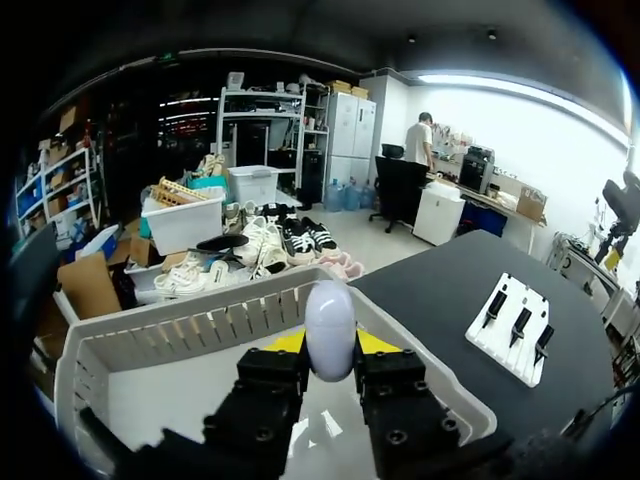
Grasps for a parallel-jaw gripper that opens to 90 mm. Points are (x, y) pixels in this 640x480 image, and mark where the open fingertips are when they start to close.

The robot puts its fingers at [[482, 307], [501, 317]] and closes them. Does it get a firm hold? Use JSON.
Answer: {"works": true}

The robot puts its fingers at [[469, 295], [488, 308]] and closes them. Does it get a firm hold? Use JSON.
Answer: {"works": false, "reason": "finger_hits_object"}

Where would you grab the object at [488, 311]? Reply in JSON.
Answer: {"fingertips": [[482, 306], [501, 319]]}

